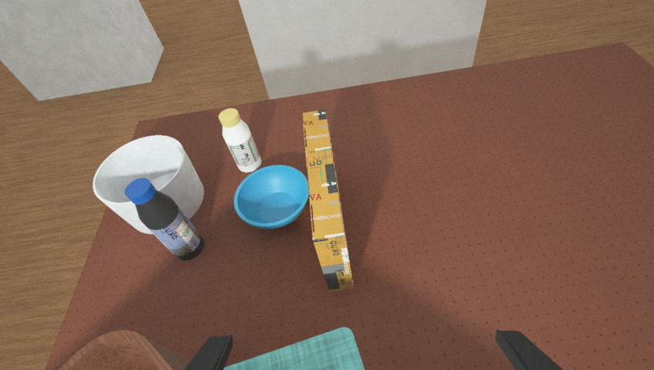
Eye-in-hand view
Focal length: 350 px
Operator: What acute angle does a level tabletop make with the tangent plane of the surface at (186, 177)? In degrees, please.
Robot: 87
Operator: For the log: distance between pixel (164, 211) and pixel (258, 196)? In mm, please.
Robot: 153
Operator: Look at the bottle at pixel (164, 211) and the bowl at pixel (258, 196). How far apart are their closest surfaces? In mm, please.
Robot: 62
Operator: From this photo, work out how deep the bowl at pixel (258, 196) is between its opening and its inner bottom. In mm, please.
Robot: 35
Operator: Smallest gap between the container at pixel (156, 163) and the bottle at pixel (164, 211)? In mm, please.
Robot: 19
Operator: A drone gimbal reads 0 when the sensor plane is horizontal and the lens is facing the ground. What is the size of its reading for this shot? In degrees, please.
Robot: 39
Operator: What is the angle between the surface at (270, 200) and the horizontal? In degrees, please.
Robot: 0
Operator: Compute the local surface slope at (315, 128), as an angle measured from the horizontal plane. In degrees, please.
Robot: 0
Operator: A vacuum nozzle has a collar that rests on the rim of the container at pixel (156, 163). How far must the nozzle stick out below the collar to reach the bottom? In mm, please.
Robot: 81
